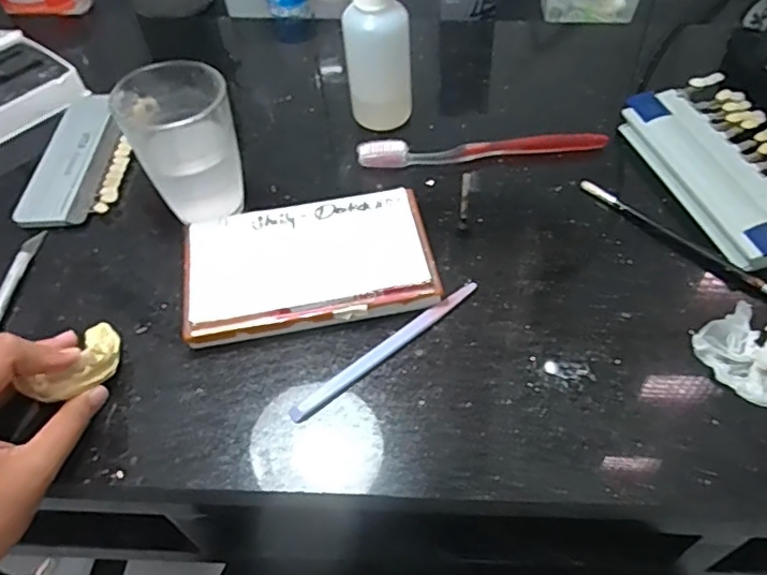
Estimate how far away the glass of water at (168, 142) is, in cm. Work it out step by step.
Edges: (159, 62), (192, 224)
Real span across the view ≈ 10.9 cm
Apparent span = √((192 - 159)² + (224 - 62)²) = 165 px
Focal length ≈ 610 px
Distance from the camera = focal length × real span / apparent span = 610 × 10.9 / 165 = 40.3 cm
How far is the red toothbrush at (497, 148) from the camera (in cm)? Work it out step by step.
Edges: (356, 155), (604, 147)
Real span across the view ≈ 19.0 cm
Apparent span = √((604 - 356)² + (155 - 147)²) = 248 px
Distance from the camera = focal length × real span / apparent span = 610 × 19.0 / 248 = 46.7 cm
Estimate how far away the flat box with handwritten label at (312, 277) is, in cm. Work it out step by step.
Edges: (182, 287), (430, 244)
Real span across the view ≈ 16.2 cm
Apparent span = √((430 - 182)² + (287 - 244)²) = 252 px
Distance from the camera = focal length × real span / apparent span = 610 × 16.2 / 252 = 39.2 cm
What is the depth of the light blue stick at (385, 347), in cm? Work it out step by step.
Edges: (291, 419), (477, 283)
Real span across the view ≈ 13.8 cm
Apparent span = √((477 - 291)² + (419 - 283)²) = 230 px
Distance from the camera = focal length × real span / apparent span = 610 × 13.8 / 230 = 36.6 cm
